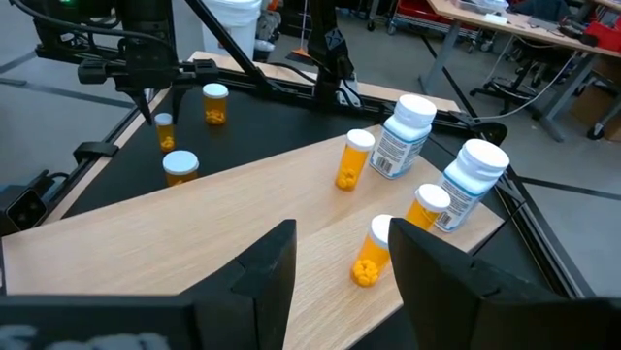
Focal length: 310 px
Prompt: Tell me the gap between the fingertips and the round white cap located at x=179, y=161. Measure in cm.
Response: About 37.3 centimetres.

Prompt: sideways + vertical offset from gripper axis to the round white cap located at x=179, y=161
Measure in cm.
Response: Left 19.2 centimetres; down 7.6 centimetres.

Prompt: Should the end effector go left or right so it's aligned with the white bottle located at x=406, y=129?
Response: Right.

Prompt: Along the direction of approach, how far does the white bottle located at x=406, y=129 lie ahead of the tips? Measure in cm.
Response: About 21.7 centimetres.

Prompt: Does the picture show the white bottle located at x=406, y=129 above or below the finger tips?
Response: Above.

